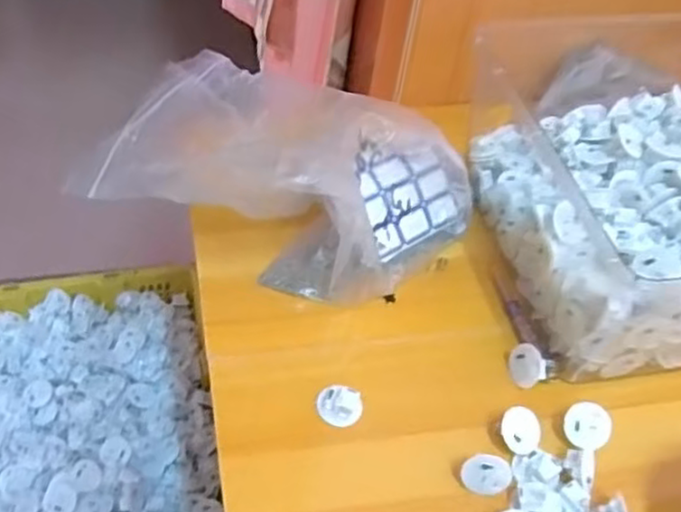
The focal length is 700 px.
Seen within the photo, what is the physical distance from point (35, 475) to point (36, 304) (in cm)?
24.1

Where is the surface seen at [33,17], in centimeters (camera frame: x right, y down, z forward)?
(-78.3, -60.4, 180.4)

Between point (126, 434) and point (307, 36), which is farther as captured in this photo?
point (307, 36)

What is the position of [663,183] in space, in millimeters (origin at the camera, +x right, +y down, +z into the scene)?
(270, -59, 612)

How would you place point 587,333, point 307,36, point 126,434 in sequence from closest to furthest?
point 587,333 < point 126,434 < point 307,36

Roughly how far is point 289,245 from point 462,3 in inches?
11.70

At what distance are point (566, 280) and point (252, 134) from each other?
309mm

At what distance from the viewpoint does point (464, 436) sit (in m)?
0.508

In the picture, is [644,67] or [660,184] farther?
[644,67]

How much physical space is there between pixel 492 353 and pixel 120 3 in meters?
1.627

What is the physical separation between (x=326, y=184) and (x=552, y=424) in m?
0.241

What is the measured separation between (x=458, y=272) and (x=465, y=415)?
5.31 inches

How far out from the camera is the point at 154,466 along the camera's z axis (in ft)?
2.408

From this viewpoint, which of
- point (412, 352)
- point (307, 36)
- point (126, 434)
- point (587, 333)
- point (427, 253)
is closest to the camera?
point (587, 333)

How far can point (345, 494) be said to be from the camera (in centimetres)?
47.1

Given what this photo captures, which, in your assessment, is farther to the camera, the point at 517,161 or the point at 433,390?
the point at 517,161

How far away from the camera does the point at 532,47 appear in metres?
0.703

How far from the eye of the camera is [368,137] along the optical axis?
1.907ft

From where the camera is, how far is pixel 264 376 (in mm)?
522

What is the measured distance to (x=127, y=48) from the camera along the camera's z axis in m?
1.886

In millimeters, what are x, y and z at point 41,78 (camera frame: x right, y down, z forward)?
(-791, -468, 1862)

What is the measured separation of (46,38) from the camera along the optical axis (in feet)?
6.015

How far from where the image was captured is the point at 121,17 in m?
1.856
